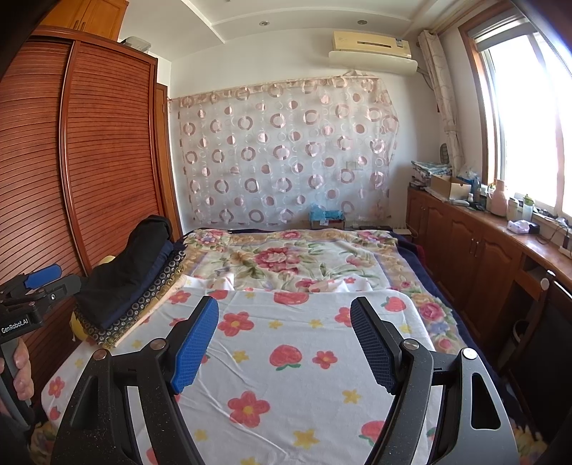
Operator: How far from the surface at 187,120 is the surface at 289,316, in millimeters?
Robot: Straight line: 2197 mm.
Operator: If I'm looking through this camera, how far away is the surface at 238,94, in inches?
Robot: 66.2 in or so.
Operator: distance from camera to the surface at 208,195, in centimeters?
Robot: It's roughly 207.1 cm from the lens.
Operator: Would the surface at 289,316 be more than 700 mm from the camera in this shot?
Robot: no
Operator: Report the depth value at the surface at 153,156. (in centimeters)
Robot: About 109.4 cm.
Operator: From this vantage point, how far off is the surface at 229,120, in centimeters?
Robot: Roughly 177.8 cm.
